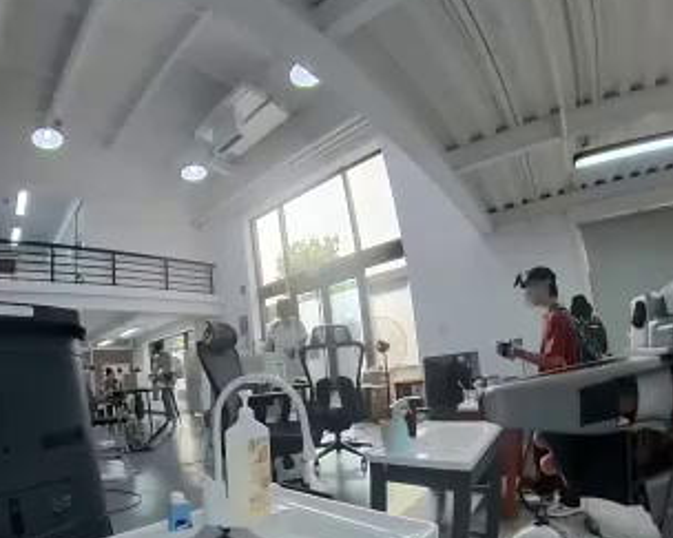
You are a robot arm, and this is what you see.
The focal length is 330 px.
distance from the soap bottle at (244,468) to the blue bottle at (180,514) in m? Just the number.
0.18
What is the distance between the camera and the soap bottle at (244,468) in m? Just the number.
0.63
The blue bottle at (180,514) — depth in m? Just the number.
0.49
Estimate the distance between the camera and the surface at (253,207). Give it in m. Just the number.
6.91
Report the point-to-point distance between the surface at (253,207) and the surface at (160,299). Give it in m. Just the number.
2.69
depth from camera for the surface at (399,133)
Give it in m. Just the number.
2.52
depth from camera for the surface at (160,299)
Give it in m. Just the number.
5.92
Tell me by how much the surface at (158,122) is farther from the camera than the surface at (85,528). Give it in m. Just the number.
4.93
